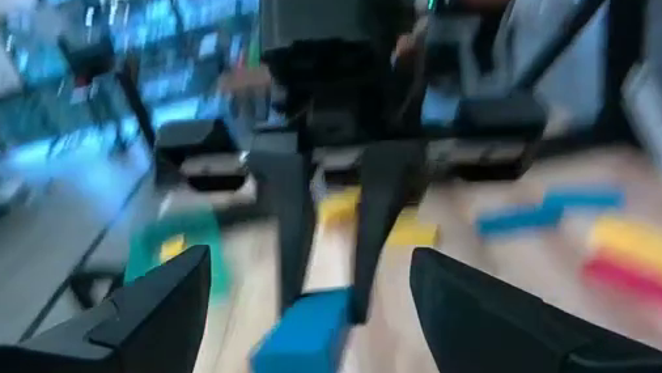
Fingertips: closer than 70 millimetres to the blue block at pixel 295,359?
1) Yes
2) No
1
